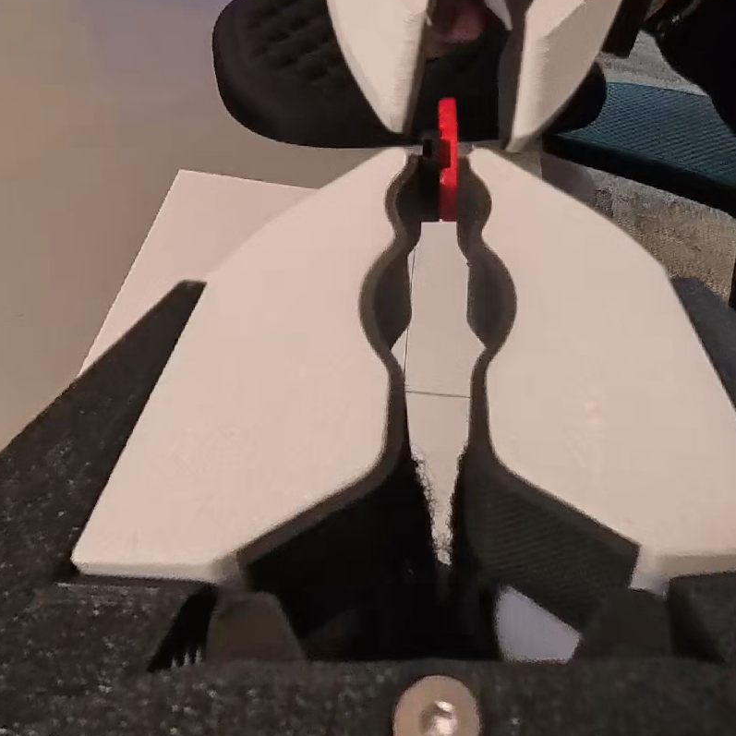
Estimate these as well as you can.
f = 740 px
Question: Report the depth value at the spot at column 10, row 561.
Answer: about 2.9 in

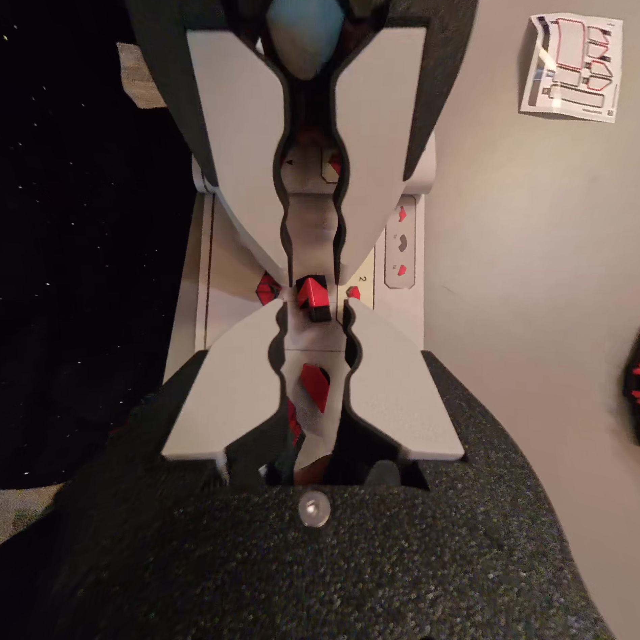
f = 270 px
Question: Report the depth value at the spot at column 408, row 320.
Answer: about 5.9 in

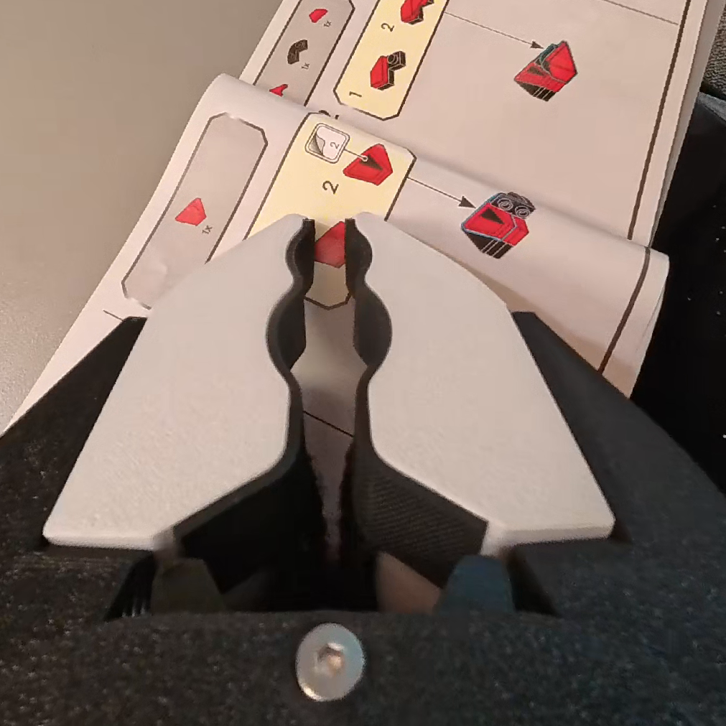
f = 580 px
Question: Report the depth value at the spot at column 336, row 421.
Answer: about 5.8 in

